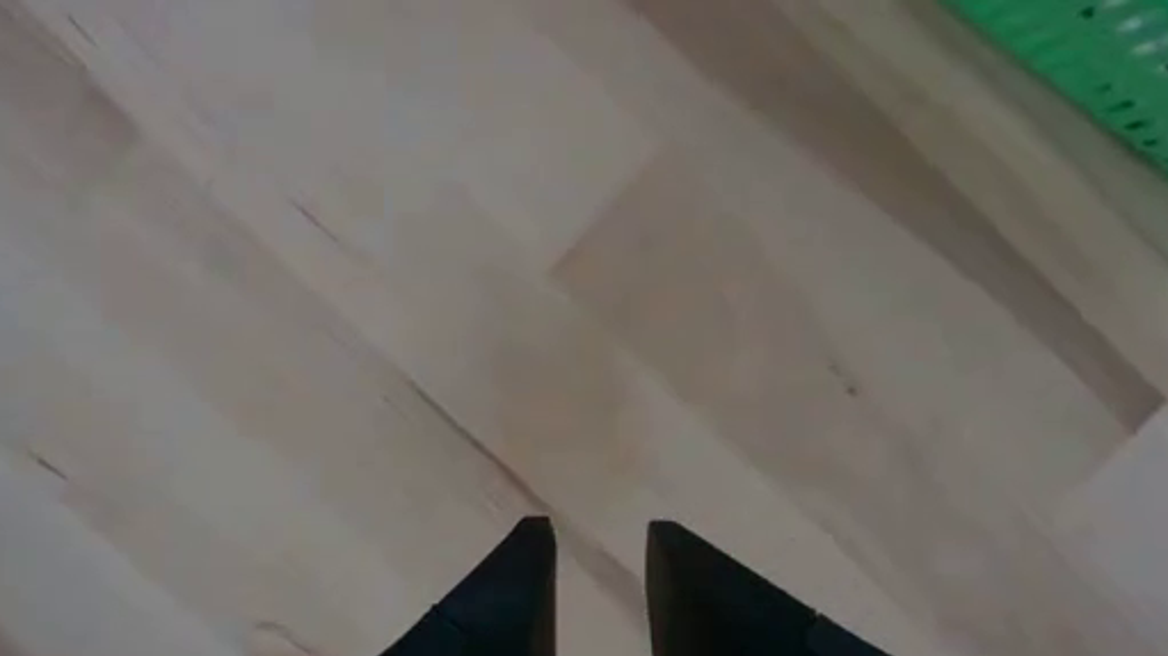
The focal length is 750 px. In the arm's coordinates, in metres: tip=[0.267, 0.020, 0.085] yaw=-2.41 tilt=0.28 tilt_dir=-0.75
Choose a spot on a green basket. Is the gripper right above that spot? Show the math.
Green basket: at (1153, 60)
Going straight down, the gripper lands at: (582, 453)
Offset right in the image ≈ 0.121 m
Offset up in the image ≈ 0.091 m
Image right, in the arm's axes = (cos(yaw), sin(yaw)) = (cos(-2.41), sin(-2.41)) = (-0.744, -0.668)
Image up, in the arm's axes = (-sin(yaw), cos(yaw)) = (0.668, -0.744)
Move = offset right · image right + offset up · image up = 0.121 · (-0.744, -0.668) + 0.091 · (0.668, -0.744) = (-0.029, -0.149) m
New position = tip + move = (0.267, 0.020) + (-0.029, -0.149) = (0.238, -0.129) m
Length of the move = √((-0.029)² + (-0.149)²) = 0.152 m
Lined up (within 0.02 m)? 0.152 ≥ 0.02, so no
